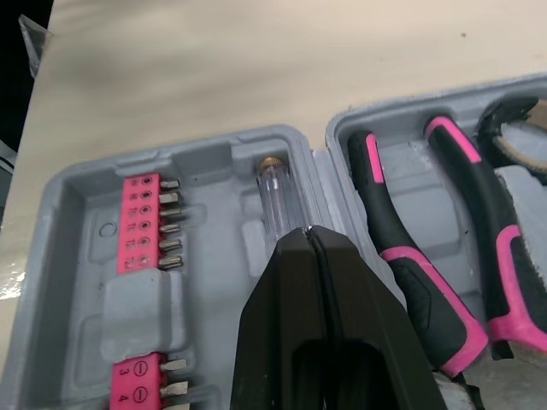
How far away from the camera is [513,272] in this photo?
0.368 feet

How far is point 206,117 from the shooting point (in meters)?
0.19

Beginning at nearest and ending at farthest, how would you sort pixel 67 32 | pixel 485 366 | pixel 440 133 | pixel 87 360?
pixel 485 366 < pixel 87 360 < pixel 440 133 < pixel 67 32

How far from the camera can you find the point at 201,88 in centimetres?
20.4

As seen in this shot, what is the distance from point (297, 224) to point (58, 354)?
0.10 metres

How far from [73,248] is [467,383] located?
0.516ft

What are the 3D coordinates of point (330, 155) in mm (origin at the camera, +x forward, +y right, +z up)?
(148, 25, 23)

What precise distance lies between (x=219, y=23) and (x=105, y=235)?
172 millimetres

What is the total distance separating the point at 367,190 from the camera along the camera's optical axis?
138 millimetres

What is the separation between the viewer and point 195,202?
0.497 ft

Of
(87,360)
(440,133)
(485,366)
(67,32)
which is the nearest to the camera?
(485,366)

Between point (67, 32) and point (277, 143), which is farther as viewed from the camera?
point (67, 32)

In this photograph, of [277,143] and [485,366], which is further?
[277,143]

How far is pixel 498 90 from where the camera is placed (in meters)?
0.16

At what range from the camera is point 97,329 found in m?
0.13

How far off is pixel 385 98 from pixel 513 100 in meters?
0.06

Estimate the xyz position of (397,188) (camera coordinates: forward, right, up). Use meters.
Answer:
(0.145, 0.054, 0.008)

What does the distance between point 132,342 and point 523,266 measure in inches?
5.39

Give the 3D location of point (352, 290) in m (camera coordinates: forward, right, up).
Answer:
(0.066, 0.015, -0.016)

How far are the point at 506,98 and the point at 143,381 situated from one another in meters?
0.19

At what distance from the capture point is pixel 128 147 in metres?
0.18

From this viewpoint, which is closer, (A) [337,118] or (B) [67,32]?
(A) [337,118]

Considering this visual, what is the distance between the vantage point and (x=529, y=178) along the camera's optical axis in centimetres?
13.7
